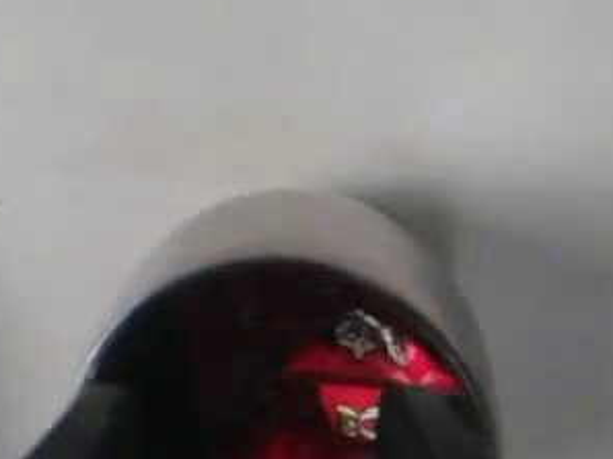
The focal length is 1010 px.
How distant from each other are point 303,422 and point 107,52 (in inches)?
3.95

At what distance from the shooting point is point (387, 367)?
0.534 feet

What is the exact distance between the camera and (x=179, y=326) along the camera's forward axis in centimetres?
16.0

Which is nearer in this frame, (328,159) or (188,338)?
(188,338)

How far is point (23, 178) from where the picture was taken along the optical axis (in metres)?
0.228

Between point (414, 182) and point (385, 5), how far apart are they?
0.127 ft

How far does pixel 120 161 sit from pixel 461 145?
0.076m

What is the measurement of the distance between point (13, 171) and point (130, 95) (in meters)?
0.033

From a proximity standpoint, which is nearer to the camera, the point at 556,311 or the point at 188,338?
the point at 188,338

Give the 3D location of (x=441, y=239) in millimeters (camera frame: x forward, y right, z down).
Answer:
(225, 30, 2)

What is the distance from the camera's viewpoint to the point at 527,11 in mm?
216

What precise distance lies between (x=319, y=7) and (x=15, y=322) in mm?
100

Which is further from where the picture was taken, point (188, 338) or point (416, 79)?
point (416, 79)

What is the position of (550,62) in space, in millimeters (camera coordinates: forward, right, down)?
(217, 52, -36)

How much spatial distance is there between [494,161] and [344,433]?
81 millimetres

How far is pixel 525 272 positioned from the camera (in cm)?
22.5

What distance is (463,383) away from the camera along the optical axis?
0.517 ft

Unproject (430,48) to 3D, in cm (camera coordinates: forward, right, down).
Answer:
(21.8, 2.7, -3.9)

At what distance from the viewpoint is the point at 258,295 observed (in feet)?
0.527

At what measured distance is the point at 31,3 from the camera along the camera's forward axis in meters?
0.221

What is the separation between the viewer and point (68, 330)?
0.767 ft
